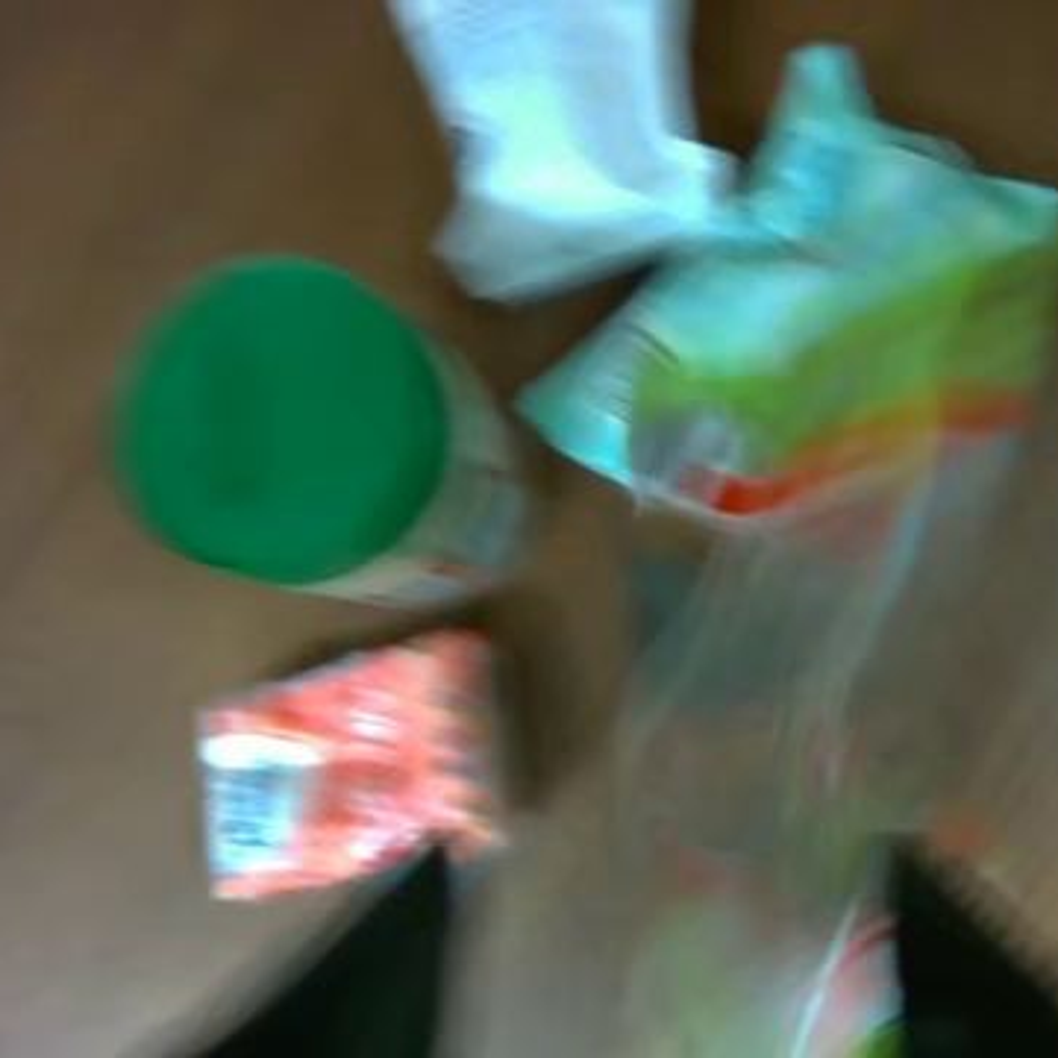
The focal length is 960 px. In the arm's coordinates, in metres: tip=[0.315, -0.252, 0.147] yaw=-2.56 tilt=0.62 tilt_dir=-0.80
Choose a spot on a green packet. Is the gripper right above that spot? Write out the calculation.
Green packet: pixel (833, 339)
Going straight down, the gripper lands at: (751, 767)
Offset right in the image: about 0.022 m
Offset up in the image: about 0.108 m
Image right, in the arm's axes = (cos(yaw), sin(yaw)) = (cos(-2.56), sin(-2.56)) = (-0.836, -0.549)
Image up, in the arm's axes = (-sin(yaw), cos(yaw)) = (0.549, -0.836)
Move = offset right * image right + offset up * image up = 0.022 * (-0.836, -0.549) + 0.108 * (0.549, -0.836) = (0.041, -0.102) m
Target = tip + move = (0.315, -0.252) + (0.041, -0.102) = (0.356, -0.354) m
Distance to move = sqrt(0.041^2 + (-0.102)^2) = 0.110 m
Lined up (within 0.02 m)? 0.110 >= 0.02, so no
